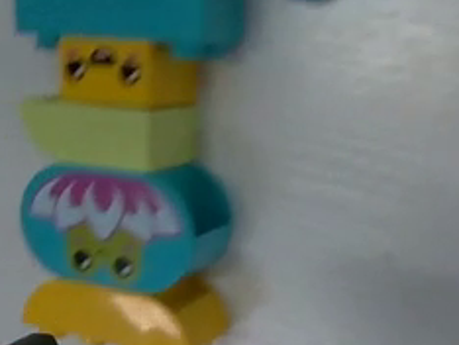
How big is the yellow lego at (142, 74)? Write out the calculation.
True size ≈ 4.2 cm
Endpoints: (61, 69), (198, 79)
Apparent size = sqrt((198 - 61)^2 + (79 - 69)^2) = 137 px
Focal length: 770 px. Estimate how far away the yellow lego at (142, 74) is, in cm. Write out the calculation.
Distance = focal length * true size / apparent size = 770 * 4.2 / 137 = 23.6 cm
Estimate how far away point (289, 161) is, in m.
0.250
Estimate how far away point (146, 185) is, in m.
0.234
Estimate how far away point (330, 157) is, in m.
0.245
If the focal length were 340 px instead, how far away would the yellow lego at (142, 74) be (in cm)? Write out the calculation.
Distance = focal length * true size / apparent size = 340 * 4.2 / 137 = 10.4 cm
